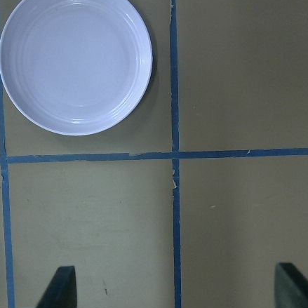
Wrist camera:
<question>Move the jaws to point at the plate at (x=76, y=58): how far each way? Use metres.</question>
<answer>left 0.113 m and up 0.157 m</answer>
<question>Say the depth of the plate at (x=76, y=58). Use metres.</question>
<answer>about 0.448 m</answer>
